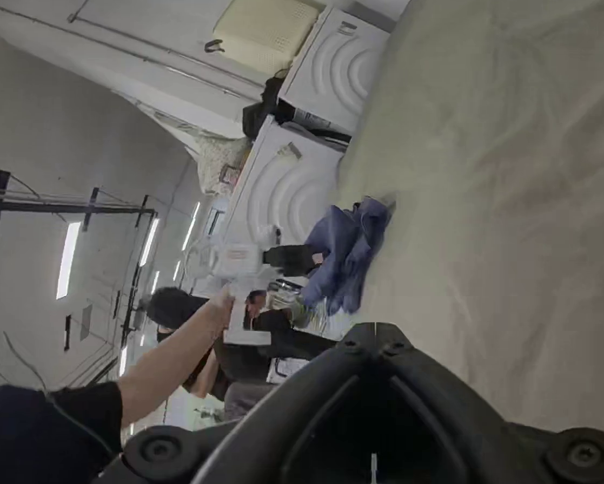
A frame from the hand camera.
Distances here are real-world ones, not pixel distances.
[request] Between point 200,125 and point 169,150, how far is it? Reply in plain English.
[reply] It's about 422.2 centimetres.
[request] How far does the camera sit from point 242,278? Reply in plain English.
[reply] Looks like 58.0 centimetres.
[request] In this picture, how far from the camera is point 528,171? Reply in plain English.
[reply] That's 15.5 centimetres.
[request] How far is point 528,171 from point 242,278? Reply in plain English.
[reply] Somewhere around 50.9 centimetres.
